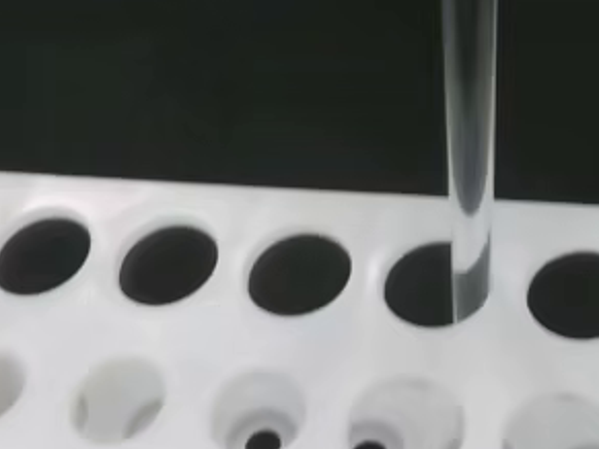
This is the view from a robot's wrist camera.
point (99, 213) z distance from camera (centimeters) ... 27.4
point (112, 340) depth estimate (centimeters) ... 25.2
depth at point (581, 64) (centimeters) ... 38.8
